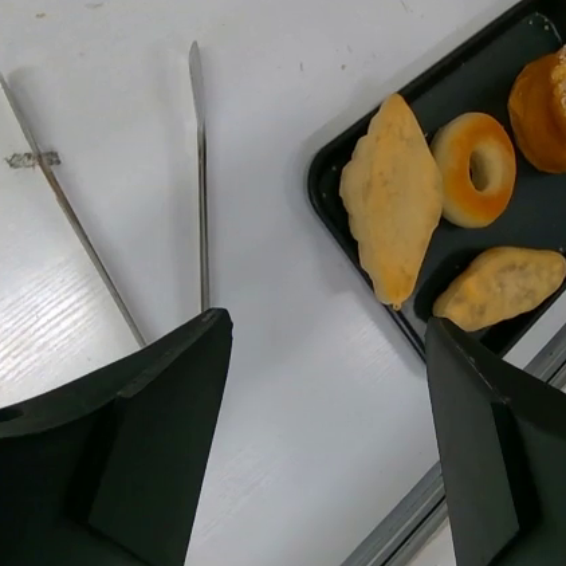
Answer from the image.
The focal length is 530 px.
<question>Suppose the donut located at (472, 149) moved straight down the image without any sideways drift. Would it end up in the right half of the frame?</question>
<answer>yes</answer>
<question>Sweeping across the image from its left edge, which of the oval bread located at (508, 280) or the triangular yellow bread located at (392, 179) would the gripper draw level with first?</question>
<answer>the triangular yellow bread</answer>
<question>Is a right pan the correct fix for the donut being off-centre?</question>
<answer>yes</answer>
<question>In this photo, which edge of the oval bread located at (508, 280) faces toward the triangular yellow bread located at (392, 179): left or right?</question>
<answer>left</answer>
